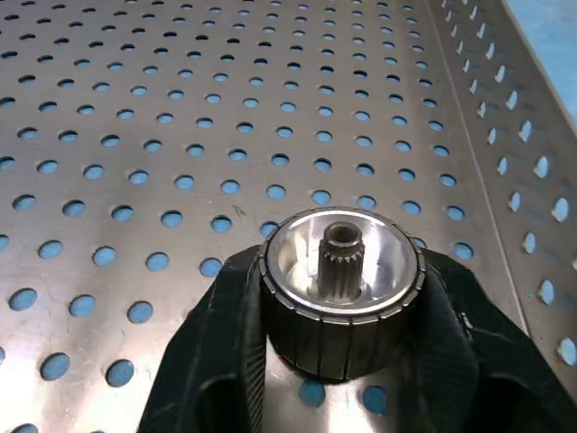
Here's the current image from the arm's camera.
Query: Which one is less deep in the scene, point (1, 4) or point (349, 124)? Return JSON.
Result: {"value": "point (349, 124)"}
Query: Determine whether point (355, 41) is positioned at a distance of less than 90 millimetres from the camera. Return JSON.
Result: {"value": false}
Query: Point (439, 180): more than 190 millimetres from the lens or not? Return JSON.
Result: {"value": false}
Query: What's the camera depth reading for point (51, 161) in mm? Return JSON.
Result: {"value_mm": 135}
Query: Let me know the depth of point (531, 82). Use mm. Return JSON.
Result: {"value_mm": 131}
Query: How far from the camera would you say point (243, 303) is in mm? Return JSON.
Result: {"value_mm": 71}
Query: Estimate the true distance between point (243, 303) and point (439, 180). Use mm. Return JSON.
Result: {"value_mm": 98}
